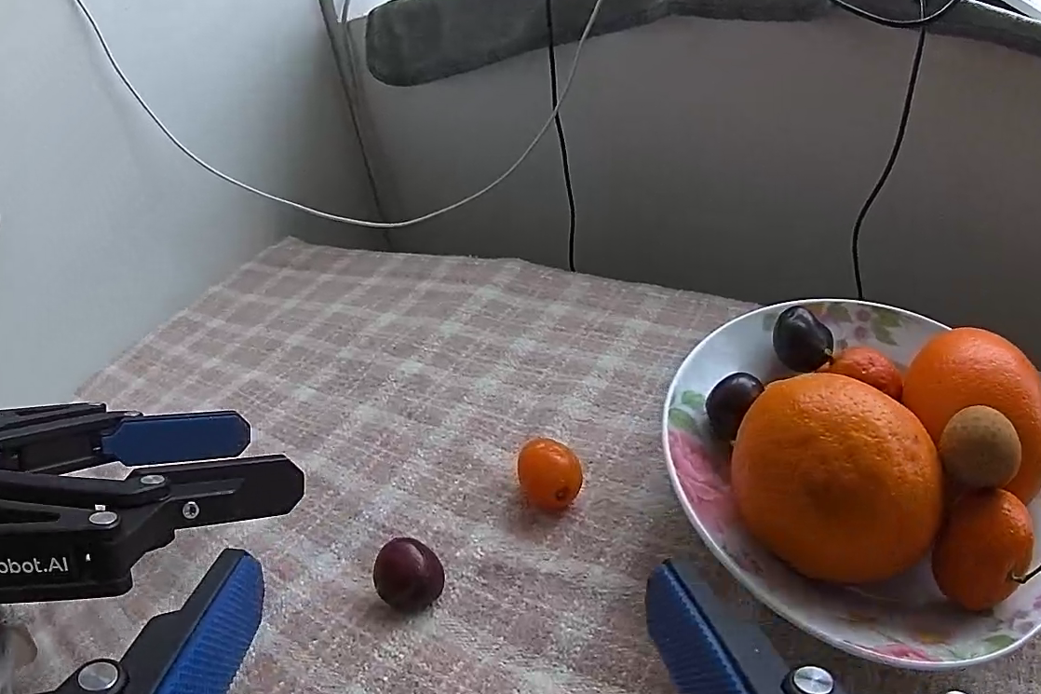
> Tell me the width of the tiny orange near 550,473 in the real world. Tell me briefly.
Approximately 24 mm.
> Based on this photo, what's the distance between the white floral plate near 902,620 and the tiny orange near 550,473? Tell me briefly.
It's about 134 mm.
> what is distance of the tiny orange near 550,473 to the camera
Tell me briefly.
It's about 205 mm away.
